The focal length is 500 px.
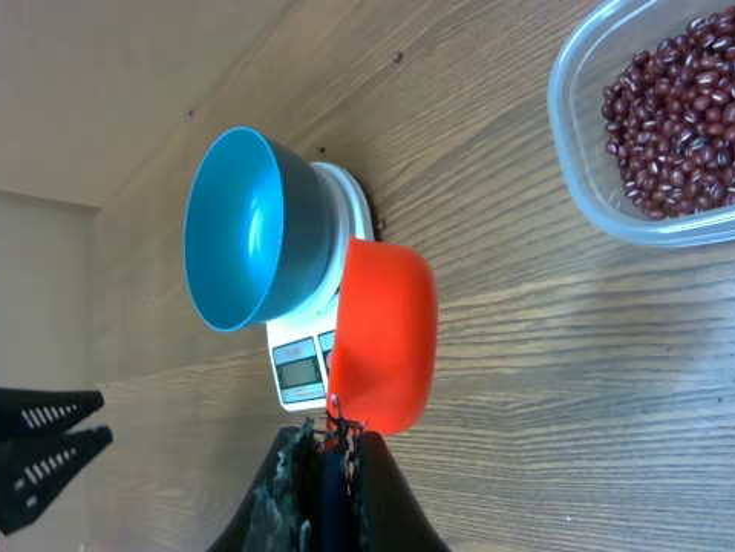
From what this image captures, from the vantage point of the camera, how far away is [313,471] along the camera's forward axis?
0.250ft

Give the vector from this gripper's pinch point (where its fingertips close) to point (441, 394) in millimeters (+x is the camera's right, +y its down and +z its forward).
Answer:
(58, 52, 269)

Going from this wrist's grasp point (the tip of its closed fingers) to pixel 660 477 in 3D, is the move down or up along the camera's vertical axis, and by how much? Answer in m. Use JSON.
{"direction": "down", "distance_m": 0.070}

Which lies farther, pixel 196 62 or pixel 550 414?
pixel 196 62

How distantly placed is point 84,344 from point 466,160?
945 mm

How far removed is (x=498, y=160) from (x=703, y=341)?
0.537 feet

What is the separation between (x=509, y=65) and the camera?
34.3 cm

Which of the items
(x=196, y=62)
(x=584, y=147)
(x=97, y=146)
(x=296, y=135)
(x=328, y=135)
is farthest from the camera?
(x=97, y=146)

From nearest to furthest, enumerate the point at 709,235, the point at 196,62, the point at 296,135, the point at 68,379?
the point at 709,235
the point at 296,135
the point at 196,62
the point at 68,379

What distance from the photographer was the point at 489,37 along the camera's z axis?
35.6cm

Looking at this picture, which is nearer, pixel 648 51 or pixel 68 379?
pixel 648 51

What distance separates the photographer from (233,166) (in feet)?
1.463

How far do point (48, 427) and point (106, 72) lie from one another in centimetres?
46.3

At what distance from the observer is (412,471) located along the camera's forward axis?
1.239ft

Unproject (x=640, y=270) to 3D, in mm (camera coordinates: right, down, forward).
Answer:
(148, -3, 275)

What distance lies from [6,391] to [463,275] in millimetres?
345

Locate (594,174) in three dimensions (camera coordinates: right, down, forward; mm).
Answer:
(107, -48, 239)

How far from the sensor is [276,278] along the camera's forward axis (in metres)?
0.351

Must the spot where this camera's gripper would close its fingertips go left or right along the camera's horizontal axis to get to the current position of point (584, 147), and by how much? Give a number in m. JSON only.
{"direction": "right", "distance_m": 0.107}

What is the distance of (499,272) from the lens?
13.26 inches

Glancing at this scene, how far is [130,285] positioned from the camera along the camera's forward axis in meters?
0.848

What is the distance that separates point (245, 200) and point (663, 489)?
0.389m

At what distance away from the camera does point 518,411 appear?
1.053 feet

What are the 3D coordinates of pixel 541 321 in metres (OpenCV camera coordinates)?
(0.108, 0.028, 0.314)

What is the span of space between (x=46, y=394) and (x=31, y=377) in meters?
0.700

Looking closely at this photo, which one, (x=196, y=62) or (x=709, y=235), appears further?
(x=196, y=62)

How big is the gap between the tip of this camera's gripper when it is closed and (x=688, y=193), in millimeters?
209
